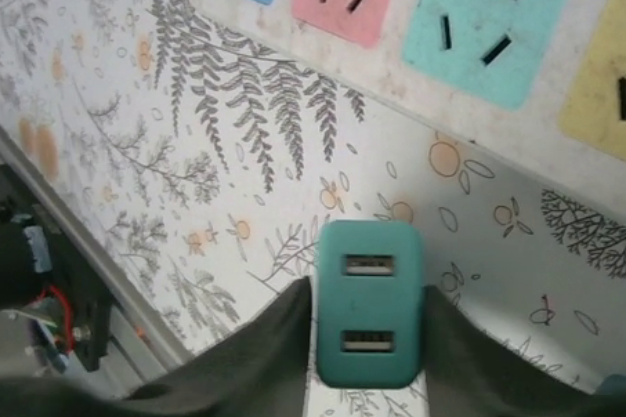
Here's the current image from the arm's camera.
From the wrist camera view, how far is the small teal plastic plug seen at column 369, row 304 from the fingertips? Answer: 21 millimeters.
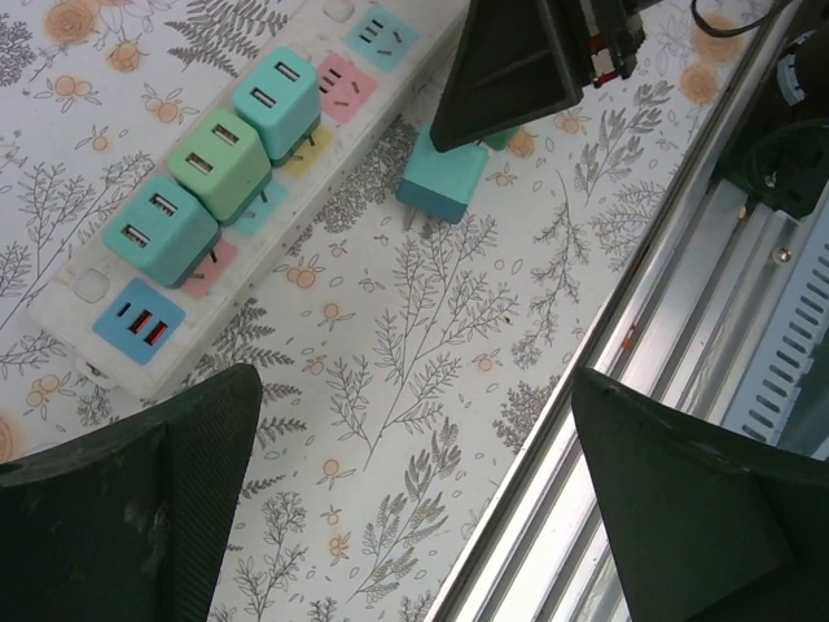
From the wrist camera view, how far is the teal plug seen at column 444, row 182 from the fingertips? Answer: 169 millimeters.
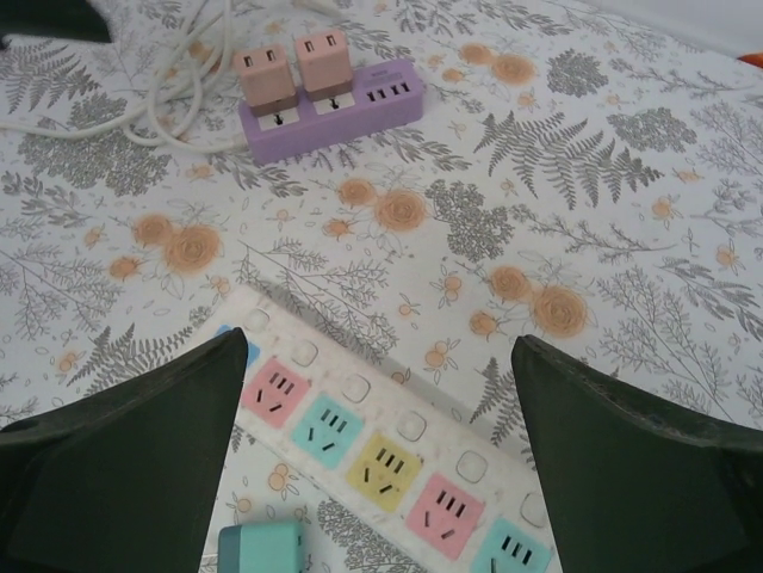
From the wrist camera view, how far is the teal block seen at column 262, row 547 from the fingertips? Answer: 187 millimeters.
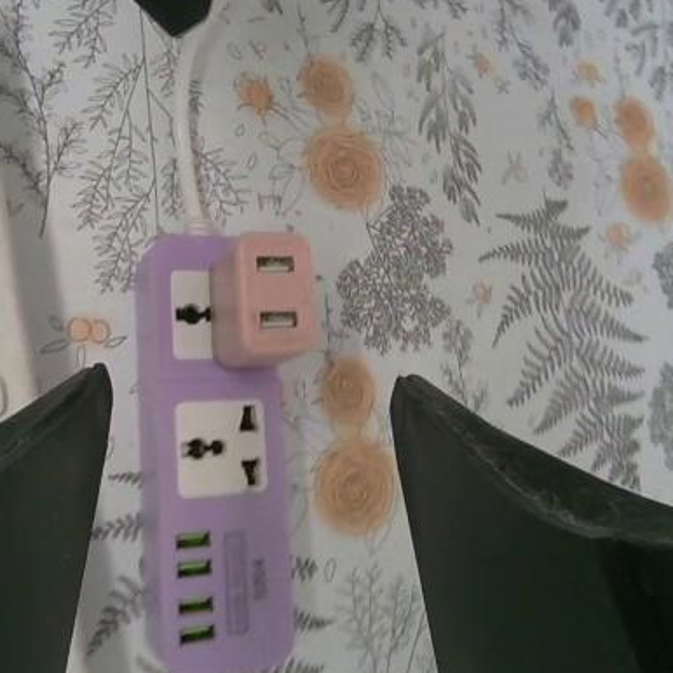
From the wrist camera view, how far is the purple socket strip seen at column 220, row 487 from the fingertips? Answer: 111 millimeters.
